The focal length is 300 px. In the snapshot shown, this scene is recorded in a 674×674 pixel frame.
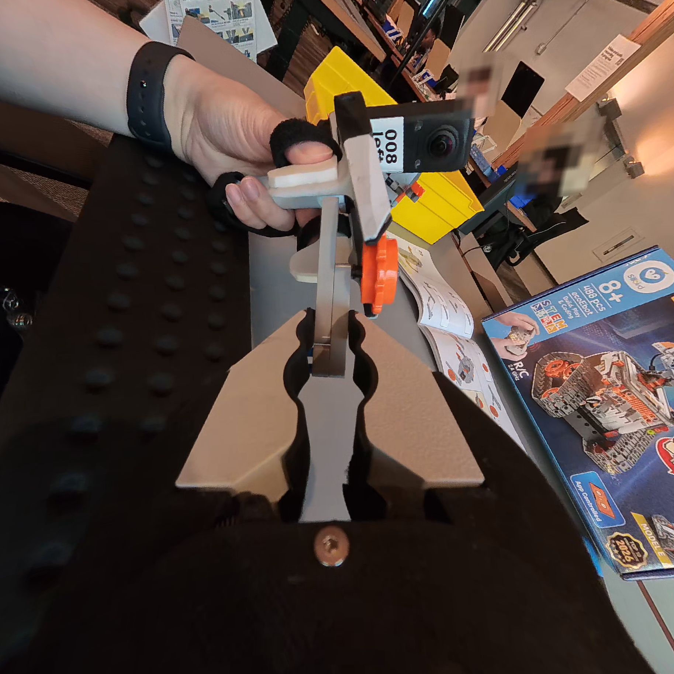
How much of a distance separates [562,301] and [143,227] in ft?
1.59

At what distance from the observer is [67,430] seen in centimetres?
11.4

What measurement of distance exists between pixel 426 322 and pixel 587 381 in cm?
20.7

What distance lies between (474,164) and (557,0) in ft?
19.27

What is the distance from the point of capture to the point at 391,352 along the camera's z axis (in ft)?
0.34

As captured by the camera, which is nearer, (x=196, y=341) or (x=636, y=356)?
(x=196, y=341)

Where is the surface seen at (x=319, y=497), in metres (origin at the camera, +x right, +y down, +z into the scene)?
(-0.011, 0.099, 0.182)

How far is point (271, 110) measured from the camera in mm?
182

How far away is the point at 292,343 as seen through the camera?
108 mm

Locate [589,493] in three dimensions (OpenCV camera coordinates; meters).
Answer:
(0.282, 0.175, 0.331)

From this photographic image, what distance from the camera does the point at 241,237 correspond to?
231 mm

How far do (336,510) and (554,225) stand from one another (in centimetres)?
322.7

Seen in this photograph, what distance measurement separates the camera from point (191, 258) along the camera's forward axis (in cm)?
19.1

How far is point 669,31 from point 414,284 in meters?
3.98

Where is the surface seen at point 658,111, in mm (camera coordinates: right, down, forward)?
(5209, -3661, 4847)

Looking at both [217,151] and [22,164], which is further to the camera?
[22,164]

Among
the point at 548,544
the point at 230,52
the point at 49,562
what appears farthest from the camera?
the point at 230,52

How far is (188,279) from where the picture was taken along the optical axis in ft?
0.60

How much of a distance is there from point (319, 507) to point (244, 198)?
0.21 metres

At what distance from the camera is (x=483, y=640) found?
4.0 centimetres

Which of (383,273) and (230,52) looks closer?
(383,273)

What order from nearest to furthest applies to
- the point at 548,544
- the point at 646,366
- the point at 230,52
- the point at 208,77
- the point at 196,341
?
the point at 548,544, the point at 196,341, the point at 208,77, the point at 646,366, the point at 230,52

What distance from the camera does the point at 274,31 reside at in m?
2.72
